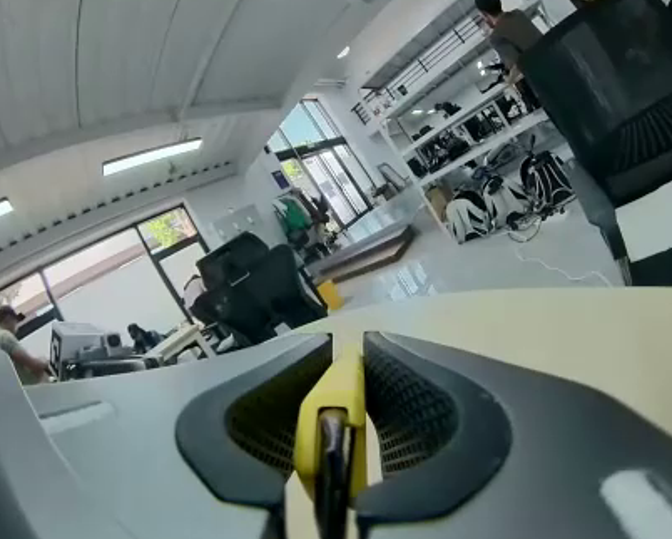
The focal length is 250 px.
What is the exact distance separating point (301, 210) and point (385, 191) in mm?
1289

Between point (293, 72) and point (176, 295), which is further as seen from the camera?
point (176, 295)

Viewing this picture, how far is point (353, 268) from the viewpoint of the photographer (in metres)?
2.88

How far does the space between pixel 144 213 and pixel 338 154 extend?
10.664 ft

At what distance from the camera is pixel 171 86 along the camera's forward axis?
1760 mm

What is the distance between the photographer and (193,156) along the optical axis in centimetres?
320.7

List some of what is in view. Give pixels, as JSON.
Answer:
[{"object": "black office chair", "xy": [664, 107]}, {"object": "yellow utility knife", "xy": [326, 431]}]

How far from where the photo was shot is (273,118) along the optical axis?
10.165 ft

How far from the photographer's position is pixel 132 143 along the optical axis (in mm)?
2171

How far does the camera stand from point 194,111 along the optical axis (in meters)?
2.24

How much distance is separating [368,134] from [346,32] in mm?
1677

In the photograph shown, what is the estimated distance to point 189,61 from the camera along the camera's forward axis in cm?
159.4

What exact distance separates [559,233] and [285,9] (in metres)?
2.92

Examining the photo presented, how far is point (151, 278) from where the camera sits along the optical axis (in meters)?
3.58

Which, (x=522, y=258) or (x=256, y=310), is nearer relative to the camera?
(x=256, y=310)

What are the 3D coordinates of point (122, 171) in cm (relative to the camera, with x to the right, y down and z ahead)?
(-271.5, -107.7, 249.5)

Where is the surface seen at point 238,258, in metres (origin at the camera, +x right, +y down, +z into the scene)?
(-0.421, -0.037, 1.065)

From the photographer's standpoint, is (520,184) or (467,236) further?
(467,236)
